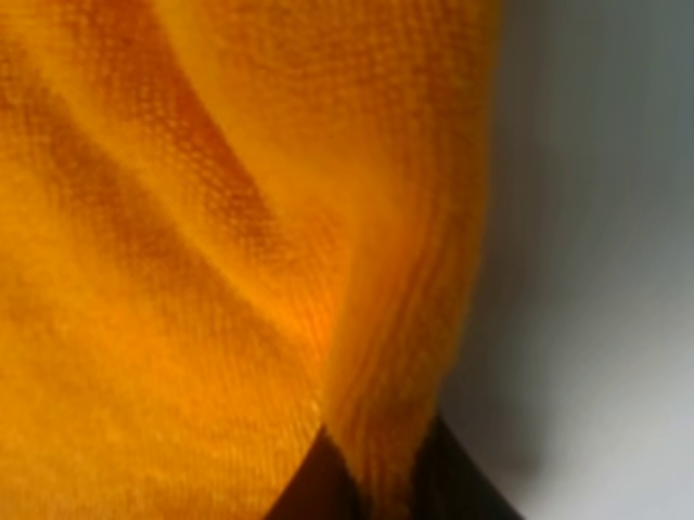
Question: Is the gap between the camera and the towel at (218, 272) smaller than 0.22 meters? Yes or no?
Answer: Yes

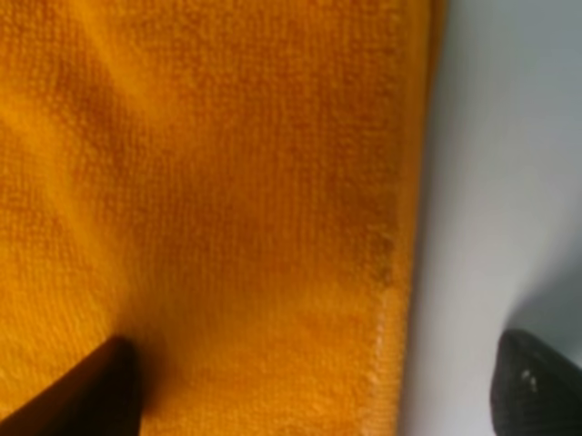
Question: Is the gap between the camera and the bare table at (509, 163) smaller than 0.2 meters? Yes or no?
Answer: Yes

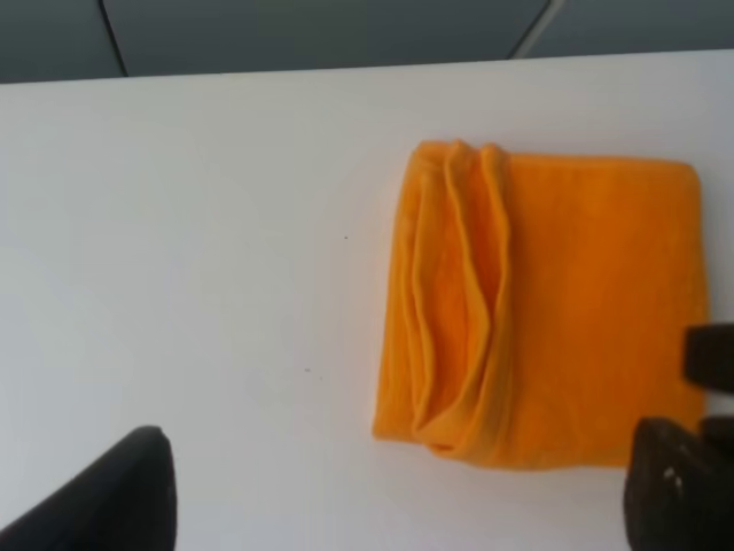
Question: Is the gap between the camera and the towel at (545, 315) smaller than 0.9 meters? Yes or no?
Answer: Yes

